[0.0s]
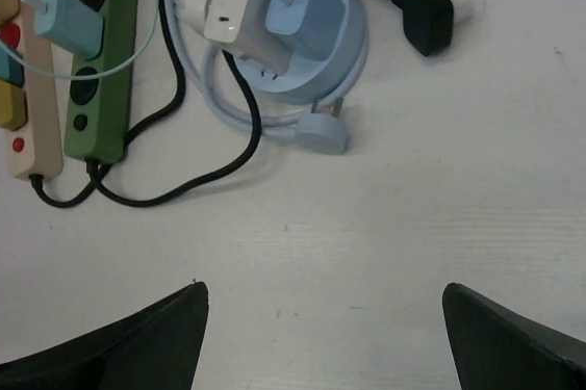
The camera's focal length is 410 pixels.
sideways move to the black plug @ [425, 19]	60 mm right
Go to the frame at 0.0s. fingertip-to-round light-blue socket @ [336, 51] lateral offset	6 mm right
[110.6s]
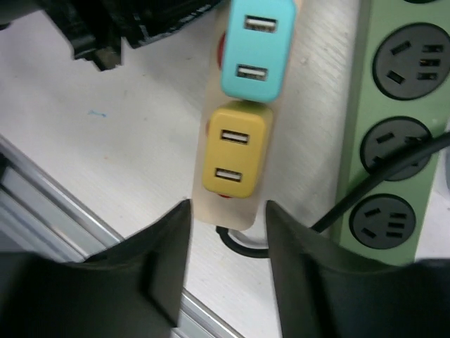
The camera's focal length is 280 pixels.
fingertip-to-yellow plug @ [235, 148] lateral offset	4 mm right
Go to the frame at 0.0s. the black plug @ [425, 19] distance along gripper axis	185 mm
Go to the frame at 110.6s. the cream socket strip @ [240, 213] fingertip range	35 mm
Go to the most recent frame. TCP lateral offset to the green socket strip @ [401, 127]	93 mm right
